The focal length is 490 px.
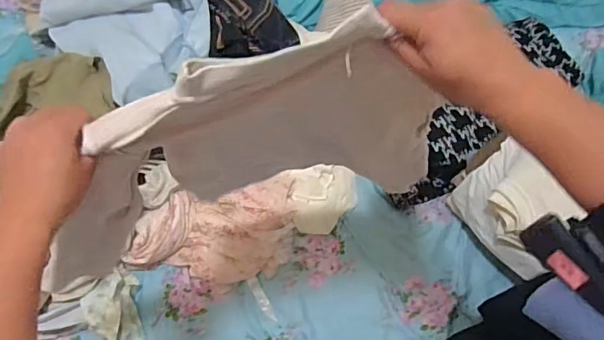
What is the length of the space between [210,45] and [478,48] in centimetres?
65.8

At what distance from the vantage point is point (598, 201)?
30.2 cm

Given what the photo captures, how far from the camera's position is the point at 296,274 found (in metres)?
0.926

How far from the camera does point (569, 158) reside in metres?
0.305

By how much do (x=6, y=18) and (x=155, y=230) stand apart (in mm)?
609

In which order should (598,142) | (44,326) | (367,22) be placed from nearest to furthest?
(598,142) < (367,22) < (44,326)

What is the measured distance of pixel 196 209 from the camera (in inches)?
37.32

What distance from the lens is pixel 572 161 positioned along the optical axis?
0.998ft

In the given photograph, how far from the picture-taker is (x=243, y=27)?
93.3 cm

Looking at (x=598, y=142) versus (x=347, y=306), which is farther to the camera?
(x=347, y=306)

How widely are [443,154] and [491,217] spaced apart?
141 millimetres

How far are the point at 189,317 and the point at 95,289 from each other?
0.180m

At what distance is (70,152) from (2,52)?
2.855ft

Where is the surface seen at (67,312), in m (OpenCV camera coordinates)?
(-0.423, 0.258, 0.882)

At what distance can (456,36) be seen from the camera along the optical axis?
0.329 metres

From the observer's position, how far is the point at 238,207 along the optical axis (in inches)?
38.04

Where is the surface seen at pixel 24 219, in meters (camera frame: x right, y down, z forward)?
(-0.192, 0.034, 0.339)

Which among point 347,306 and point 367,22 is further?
point 347,306

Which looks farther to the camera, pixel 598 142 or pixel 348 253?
pixel 348 253

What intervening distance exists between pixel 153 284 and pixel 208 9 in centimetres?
52.3

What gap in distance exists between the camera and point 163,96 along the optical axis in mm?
377

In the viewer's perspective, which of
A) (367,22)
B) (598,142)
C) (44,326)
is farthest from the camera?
(44,326)

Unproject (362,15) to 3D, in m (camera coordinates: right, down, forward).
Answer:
(0.042, -0.109, 0.344)
